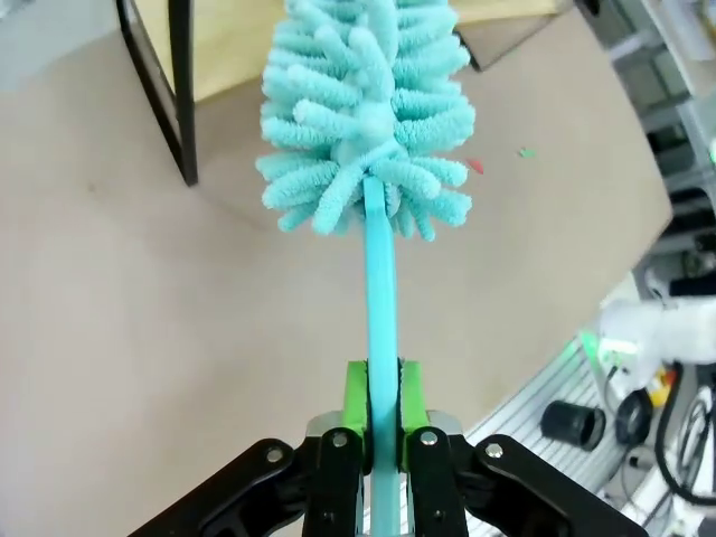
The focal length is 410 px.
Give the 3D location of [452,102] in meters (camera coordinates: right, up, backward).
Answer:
(0.035, 0.065, -0.141)

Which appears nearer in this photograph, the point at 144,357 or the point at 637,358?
the point at 144,357

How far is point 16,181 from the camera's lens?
28.9 centimetres

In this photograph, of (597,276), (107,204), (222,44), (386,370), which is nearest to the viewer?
(386,370)

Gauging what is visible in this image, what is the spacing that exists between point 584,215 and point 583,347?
0.31 metres

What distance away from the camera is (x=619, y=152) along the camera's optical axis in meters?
0.59

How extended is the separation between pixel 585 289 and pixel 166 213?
550mm

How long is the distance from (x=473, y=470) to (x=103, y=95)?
43.7 cm

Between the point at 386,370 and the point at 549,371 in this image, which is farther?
the point at 549,371

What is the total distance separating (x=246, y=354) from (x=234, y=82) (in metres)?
0.24

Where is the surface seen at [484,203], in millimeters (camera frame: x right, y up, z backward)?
(154, 88, -474)

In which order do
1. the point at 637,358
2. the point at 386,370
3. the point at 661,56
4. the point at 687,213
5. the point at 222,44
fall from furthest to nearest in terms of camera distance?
the point at 661,56 → the point at 687,213 → the point at 637,358 → the point at 222,44 → the point at 386,370

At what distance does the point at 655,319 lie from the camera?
61.5 centimetres

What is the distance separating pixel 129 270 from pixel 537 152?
0.52 metres

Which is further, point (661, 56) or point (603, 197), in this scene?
point (661, 56)

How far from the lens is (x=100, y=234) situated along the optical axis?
0.32m

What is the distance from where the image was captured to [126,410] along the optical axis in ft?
1.05

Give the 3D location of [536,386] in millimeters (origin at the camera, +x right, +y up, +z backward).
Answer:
(321, -202, -668)

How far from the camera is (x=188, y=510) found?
7.7cm

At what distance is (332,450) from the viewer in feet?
0.33

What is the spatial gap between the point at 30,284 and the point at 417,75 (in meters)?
0.38

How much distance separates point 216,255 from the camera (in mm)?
362

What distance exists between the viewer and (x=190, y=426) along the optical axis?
13.42 inches
